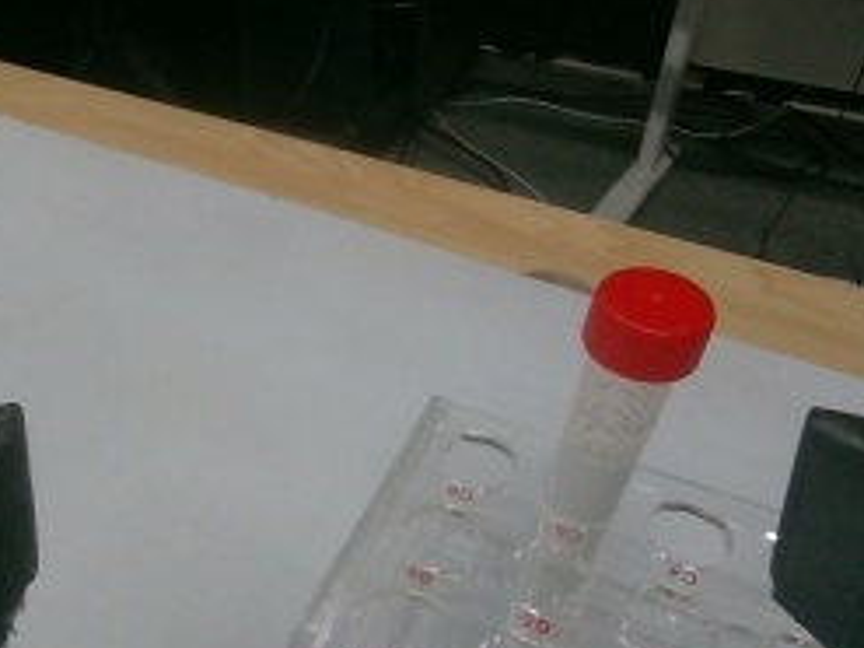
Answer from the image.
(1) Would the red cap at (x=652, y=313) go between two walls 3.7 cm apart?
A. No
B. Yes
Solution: B.
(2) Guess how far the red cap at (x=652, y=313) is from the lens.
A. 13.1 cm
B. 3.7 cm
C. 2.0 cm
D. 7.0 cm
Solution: A.
